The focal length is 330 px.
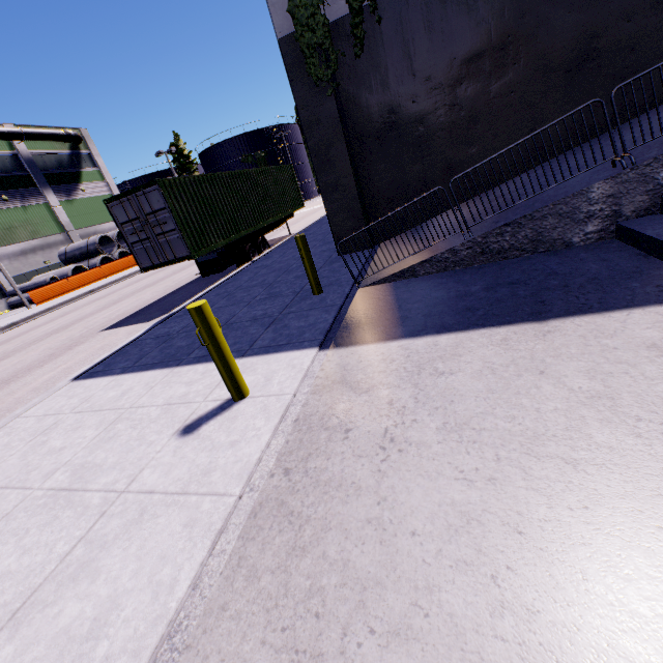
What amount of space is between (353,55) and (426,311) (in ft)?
21.9

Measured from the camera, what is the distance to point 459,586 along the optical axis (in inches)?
65.4

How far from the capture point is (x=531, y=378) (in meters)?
2.83

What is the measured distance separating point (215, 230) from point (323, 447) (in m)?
10.8

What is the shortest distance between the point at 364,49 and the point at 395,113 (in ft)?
4.76

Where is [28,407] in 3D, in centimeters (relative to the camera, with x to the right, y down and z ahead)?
(-506, 127, 554)

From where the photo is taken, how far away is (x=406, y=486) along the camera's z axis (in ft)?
7.38

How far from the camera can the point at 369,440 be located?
272 cm

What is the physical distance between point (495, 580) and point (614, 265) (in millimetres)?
4304

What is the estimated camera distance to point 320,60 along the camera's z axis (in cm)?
726

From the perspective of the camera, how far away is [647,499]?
1.76 meters

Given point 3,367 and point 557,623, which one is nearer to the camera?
point 557,623

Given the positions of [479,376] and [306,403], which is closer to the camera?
[479,376]

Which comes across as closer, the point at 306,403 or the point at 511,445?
the point at 511,445

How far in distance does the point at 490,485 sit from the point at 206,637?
6.00ft

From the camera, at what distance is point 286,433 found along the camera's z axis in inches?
123

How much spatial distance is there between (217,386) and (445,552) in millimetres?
3283

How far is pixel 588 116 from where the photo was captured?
23.0 feet

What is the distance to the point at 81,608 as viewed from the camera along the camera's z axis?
2096 mm

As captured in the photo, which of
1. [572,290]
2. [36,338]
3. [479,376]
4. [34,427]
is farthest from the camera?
[36,338]

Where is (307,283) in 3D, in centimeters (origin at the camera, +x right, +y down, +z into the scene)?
(-56, -111, 762)

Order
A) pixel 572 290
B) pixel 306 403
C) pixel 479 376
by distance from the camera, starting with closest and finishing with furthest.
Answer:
pixel 479 376 → pixel 306 403 → pixel 572 290

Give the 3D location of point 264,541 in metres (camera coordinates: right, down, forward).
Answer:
(-0.44, 1.39, 2.19)
